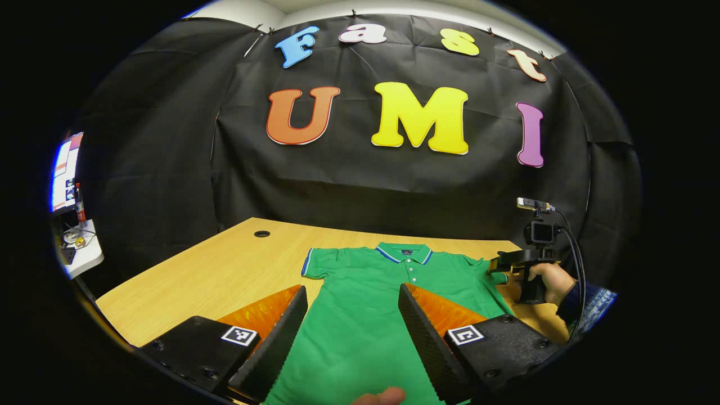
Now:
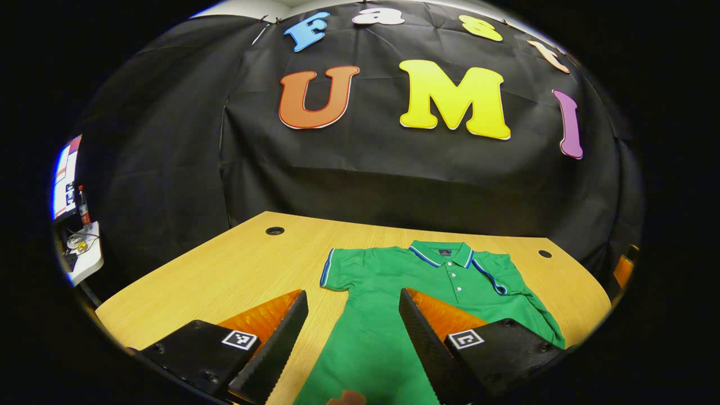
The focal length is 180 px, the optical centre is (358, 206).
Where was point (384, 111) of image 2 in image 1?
[359, 130]
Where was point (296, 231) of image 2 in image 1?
[280, 234]
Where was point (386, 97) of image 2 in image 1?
[361, 117]
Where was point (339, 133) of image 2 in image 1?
[319, 149]
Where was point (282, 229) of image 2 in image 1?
[268, 233]
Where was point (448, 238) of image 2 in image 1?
[411, 241]
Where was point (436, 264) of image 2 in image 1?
[397, 261]
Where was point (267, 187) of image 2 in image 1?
[253, 196]
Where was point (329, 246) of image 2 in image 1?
[309, 246]
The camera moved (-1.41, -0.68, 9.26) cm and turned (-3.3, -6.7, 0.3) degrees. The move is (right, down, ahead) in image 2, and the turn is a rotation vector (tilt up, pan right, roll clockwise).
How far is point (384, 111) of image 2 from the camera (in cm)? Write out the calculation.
Match in image 1: (359, 130)
Lens distortion: too large to triangulate
Estimated depth ≈ 49.1 cm
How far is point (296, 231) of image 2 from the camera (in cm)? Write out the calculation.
Match in image 1: (280, 234)
Lens distortion: small
Corrected for the turn = (280, 234) rotated by (3.3, 6.7, -0.3) degrees = (304, 223)
Shift in x = 304 − 296 = 8 px, too small to triangulate
Estimated depth ≈ 49.3 cm
